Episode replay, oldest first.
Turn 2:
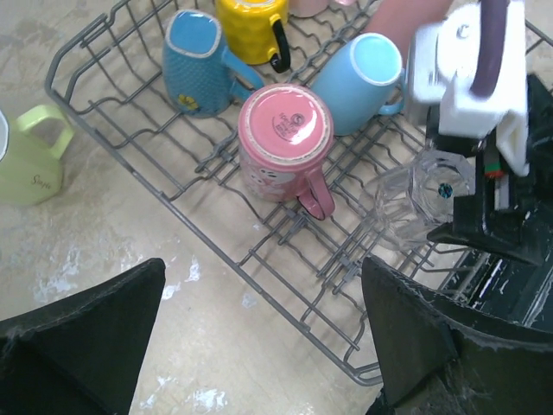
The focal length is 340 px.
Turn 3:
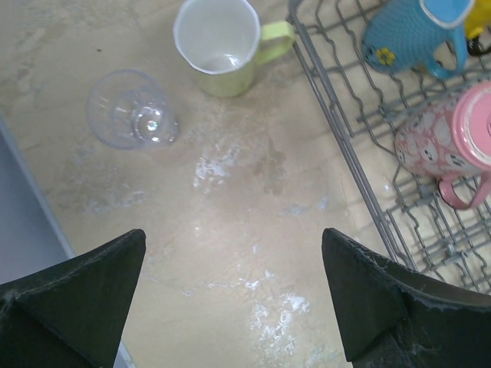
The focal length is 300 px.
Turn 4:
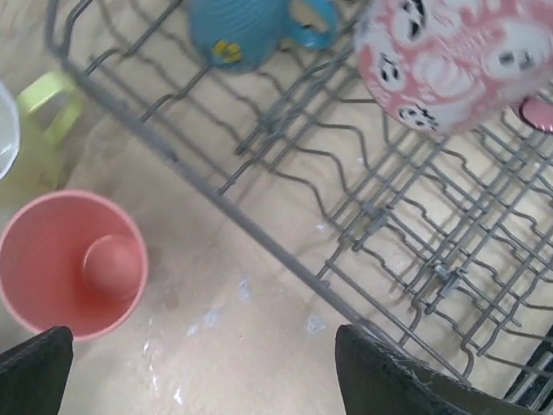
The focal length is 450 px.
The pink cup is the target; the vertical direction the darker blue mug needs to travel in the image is down.
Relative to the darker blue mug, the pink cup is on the left in the image.
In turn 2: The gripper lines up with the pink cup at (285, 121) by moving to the right.
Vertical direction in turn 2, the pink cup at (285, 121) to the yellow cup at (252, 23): up.
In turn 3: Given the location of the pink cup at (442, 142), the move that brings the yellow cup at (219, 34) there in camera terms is 23 cm right, 13 cm down and 5 cm back.
